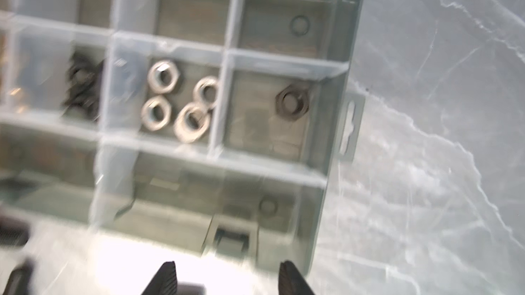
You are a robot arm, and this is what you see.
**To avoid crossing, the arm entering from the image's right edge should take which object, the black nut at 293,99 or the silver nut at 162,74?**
the black nut

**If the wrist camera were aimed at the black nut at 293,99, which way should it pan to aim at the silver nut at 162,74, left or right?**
left

